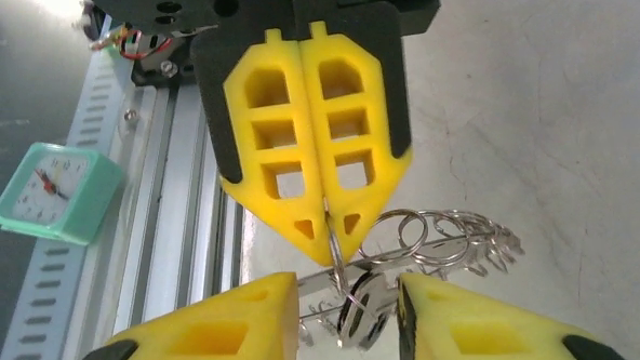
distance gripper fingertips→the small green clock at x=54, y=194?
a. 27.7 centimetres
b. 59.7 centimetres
a. 27.7 centimetres
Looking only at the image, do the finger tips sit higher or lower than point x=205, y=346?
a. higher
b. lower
a. higher
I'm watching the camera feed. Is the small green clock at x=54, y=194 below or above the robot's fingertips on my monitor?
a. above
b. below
a. above
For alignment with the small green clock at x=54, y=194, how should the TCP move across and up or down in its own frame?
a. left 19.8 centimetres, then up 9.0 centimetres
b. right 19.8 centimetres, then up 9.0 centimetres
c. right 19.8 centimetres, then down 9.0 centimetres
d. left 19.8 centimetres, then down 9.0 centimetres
d. left 19.8 centimetres, then down 9.0 centimetres
